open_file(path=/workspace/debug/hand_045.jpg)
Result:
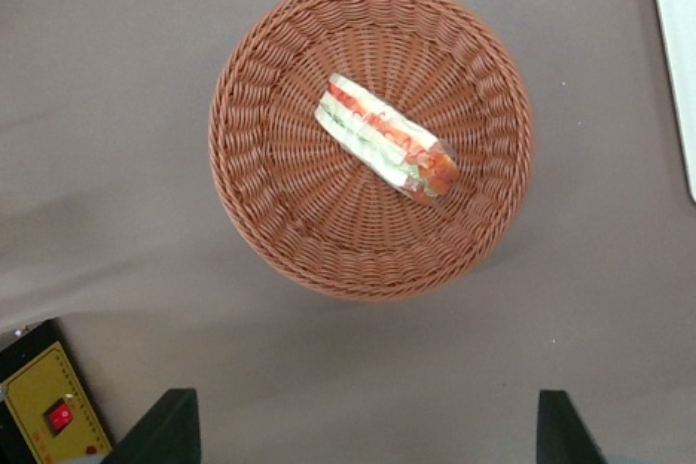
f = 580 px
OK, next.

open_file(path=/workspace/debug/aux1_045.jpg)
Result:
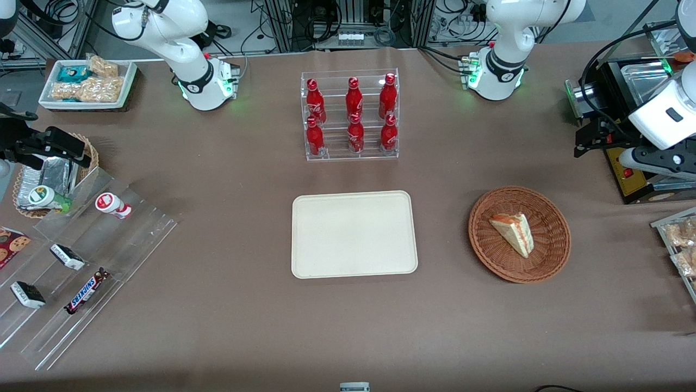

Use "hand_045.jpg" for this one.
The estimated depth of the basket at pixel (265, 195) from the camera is 56.2 centimeters.
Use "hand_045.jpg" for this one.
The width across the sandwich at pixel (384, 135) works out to 5.1 centimeters.
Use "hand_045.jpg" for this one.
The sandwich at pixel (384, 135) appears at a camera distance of 47.2 centimeters.
